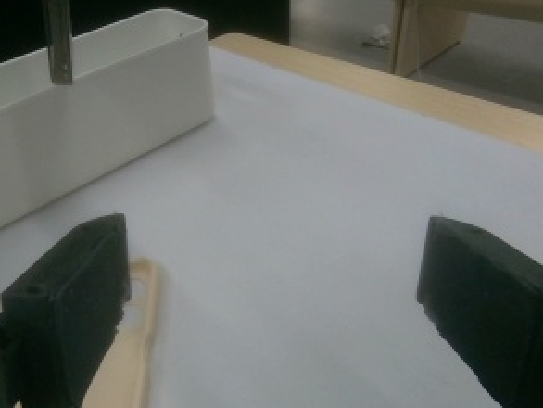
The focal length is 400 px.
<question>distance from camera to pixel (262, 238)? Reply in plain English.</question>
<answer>That's 0.293 metres.</answer>
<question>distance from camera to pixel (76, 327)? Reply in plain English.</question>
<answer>That's 0.067 metres.</answer>
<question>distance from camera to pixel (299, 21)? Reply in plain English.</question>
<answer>That's 2.530 metres.</answer>
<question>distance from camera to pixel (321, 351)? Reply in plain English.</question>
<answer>That's 0.228 metres.</answer>
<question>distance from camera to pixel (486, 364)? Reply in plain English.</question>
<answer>That's 0.080 metres.</answer>
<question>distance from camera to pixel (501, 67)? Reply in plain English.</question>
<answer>That's 1.882 metres.</answer>
